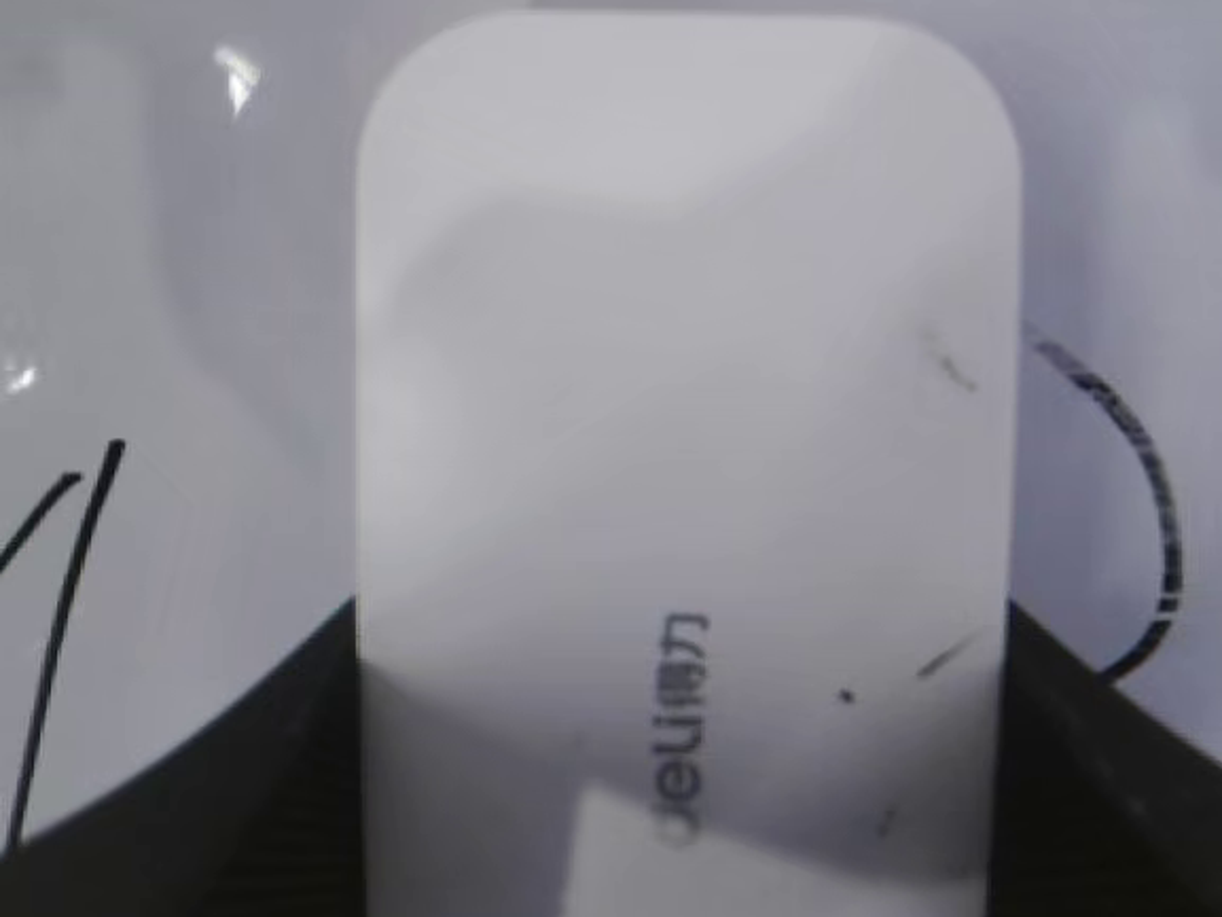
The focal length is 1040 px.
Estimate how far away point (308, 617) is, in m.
0.151
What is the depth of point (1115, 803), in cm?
7.6
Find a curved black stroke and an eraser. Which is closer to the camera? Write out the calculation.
Curved black stroke: at (1170, 526), depth ≈ 14.1 cm
Eraser: at (683, 494), depth ≈ 9.6 cm
Compare the depths: 9.6 < 14.1
Closer to the camera: eraser
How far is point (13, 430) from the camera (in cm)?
14.9
